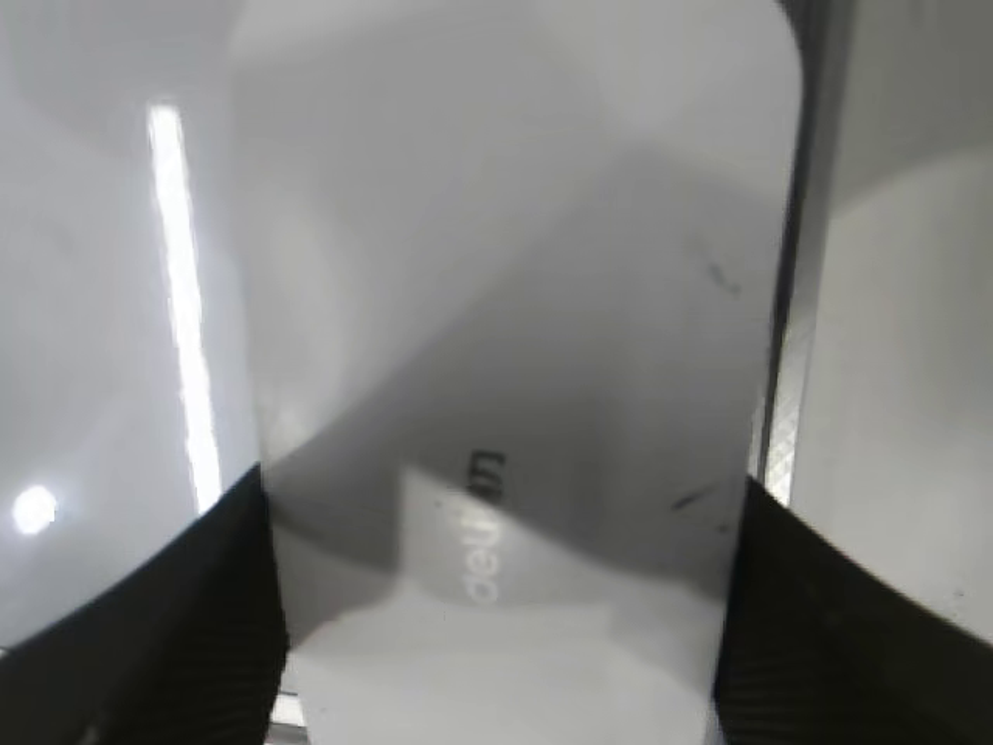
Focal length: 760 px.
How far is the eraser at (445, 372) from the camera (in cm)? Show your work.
True span ≈ 5.9 cm
Endpoints: (256, 372), (764, 372)
Span in pixels = 764 - 256 = 508 px
Depth = focal length · true span / span in pixels = 760 · 5.9 / 508 = 8.8 cm
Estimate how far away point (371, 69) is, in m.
0.078
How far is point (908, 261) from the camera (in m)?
0.153
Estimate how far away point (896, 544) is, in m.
0.175
